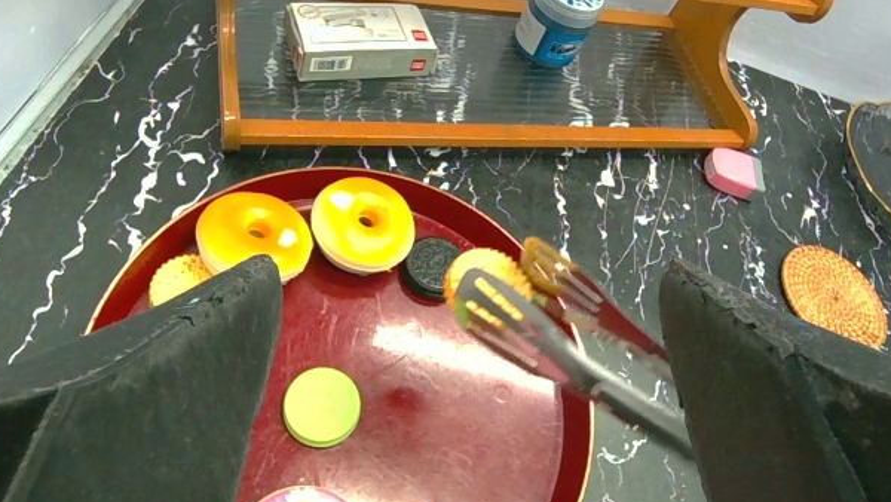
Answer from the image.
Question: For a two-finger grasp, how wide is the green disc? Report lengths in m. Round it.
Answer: about 0.04 m

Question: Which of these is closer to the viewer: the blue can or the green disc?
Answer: the green disc

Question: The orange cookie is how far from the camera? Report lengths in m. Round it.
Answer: about 0.33 m

